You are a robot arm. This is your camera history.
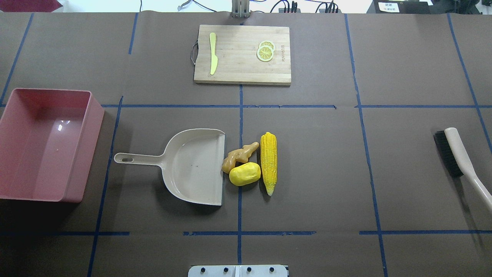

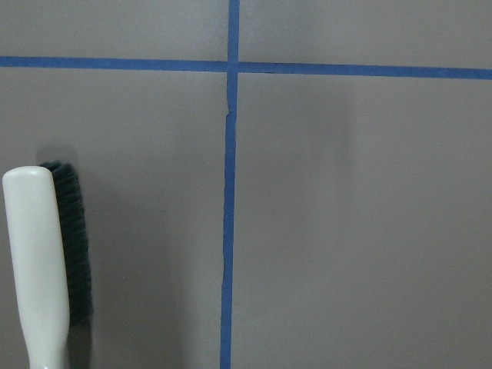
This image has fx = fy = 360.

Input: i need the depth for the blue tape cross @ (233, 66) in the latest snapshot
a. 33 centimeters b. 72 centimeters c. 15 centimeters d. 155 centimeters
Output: a
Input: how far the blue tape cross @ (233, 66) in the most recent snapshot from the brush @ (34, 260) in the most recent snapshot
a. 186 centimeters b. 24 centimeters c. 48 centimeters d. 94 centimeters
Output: b
